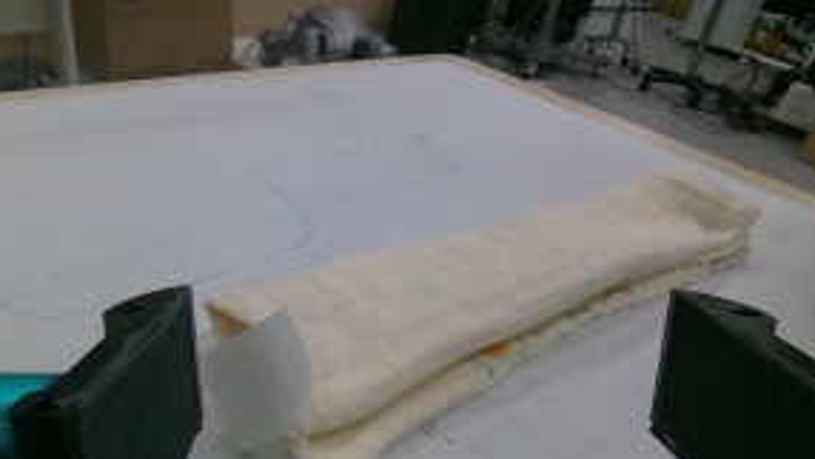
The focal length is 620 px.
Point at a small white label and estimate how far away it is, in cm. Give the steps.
Pixel: (255, 374)
Edges: (241, 333), (286, 438)
Span in the image = √((286 − 241)² + (438 − 333)²) = 114 px
True span ≈ 3.2 cm
Distance from the camera = focal length × true span / span in the image = 620 × 3.2 / 114 = 17.4 cm
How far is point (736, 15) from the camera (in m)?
3.561
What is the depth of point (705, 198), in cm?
34.7
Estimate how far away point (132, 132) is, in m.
0.371
